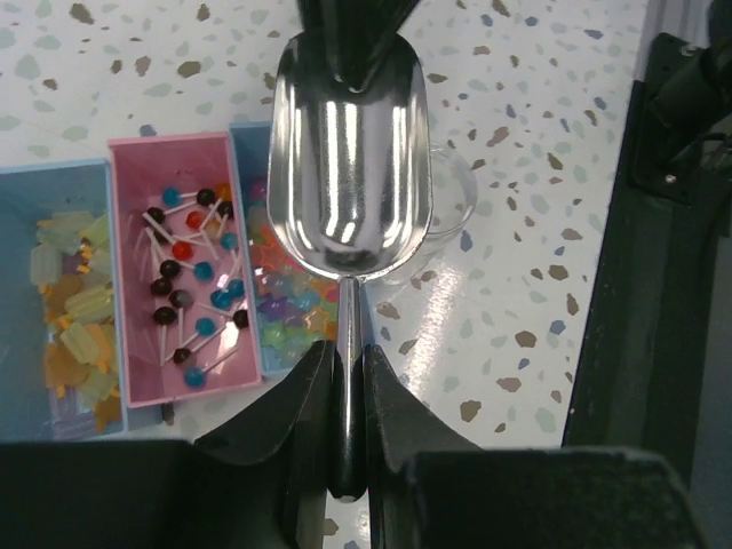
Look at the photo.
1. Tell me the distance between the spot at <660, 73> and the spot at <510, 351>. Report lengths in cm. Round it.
35
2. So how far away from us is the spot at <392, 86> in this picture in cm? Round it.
16
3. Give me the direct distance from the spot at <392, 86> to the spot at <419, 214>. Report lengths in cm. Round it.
5
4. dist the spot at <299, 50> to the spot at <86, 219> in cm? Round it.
24
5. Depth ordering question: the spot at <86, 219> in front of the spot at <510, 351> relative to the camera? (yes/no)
yes
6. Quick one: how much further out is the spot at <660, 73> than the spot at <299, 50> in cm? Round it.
30
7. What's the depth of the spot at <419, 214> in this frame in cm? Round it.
15
